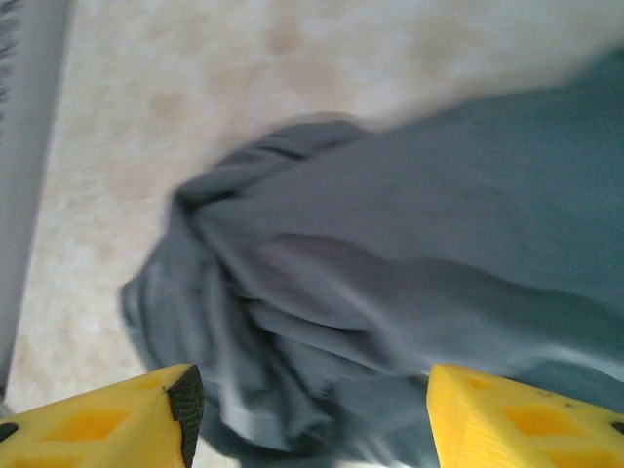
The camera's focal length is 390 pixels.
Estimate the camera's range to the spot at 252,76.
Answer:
338 millimetres
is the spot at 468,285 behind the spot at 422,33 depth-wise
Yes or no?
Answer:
no
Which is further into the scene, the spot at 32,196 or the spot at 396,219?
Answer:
the spot at 32,196
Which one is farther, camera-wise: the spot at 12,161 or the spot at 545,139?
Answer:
the spot at 12,161
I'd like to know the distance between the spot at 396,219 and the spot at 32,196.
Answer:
521 millimetres
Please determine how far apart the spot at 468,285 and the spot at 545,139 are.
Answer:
93 millimetres
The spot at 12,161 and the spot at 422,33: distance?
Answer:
546 millimetres
